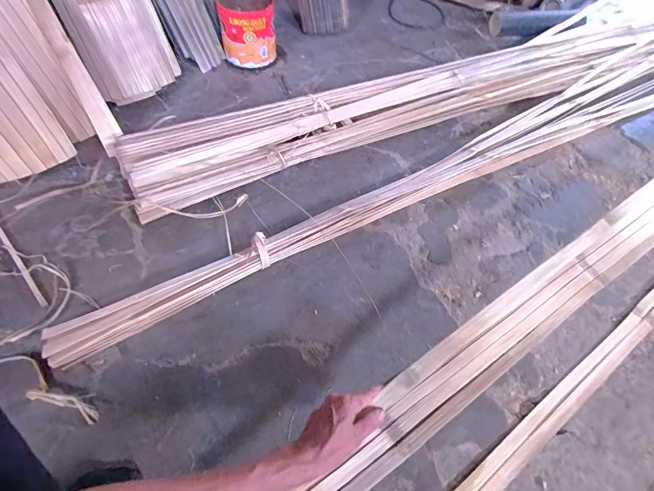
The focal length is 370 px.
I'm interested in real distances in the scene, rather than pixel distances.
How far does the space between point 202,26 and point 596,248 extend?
1183 millimetres

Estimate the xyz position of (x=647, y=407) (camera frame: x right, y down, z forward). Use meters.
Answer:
(0.537, 0.270, 0.599)

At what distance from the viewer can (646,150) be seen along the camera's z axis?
3.150ft

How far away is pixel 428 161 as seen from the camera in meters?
0.923

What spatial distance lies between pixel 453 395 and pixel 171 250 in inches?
22.28

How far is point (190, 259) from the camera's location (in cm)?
72.6

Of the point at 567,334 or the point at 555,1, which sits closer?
the point at 567,334

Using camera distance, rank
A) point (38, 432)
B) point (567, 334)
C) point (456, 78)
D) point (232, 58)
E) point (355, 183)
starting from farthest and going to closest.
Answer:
point (232, 58) > point (456, 78) > point (355, 183) > point (567, 334) > point (38, 432)

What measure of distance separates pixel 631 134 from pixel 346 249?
0.924 meters

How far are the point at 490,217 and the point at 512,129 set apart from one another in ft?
0.990

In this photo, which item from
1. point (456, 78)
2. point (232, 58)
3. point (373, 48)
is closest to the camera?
point (456, 78)

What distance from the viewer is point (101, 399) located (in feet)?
1.918

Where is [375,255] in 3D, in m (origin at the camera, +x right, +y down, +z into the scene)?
(0.100, 0.020, 0.751)

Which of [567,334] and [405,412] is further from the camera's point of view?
[567,334]

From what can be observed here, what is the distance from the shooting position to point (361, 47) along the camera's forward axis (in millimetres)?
1228

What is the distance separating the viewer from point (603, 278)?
0.729 m

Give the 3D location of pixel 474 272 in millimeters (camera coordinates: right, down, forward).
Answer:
(301, 55, 741)

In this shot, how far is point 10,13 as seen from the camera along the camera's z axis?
0.801 m

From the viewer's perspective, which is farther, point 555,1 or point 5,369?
point 555,1

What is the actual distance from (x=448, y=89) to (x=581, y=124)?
0.398 meters

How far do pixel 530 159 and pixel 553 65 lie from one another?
41.1cm

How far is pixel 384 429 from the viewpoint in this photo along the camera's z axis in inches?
22.28

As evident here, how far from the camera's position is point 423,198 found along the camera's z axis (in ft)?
2.729
